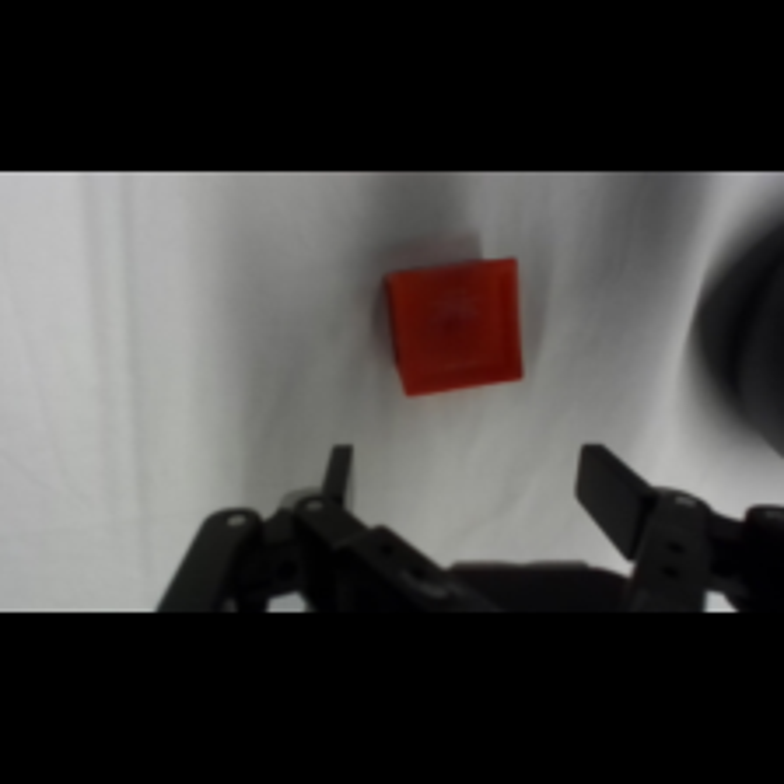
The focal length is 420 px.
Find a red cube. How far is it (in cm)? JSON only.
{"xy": [456, 323], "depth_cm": 18.5}
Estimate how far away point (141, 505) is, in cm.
25.5
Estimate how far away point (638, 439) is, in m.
0.261
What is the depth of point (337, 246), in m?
0.221
